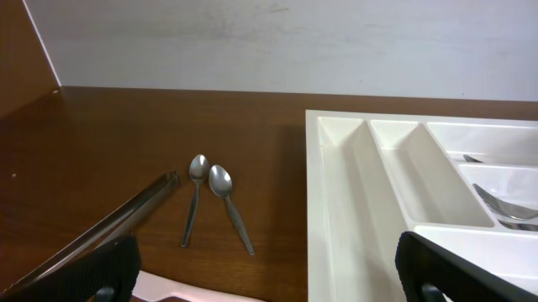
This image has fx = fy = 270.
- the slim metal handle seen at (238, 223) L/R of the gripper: left
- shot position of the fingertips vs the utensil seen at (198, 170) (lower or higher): lower
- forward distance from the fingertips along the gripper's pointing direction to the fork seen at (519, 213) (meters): 0.186
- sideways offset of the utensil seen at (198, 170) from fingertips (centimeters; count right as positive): -9.8
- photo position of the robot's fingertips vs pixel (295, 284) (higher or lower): higher
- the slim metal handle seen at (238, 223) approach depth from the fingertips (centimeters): 17.4
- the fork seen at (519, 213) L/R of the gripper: right
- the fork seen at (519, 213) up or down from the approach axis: down
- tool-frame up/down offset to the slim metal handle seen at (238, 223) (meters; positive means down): 0.139
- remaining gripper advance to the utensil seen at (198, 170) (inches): 10.0
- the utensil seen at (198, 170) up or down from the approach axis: down
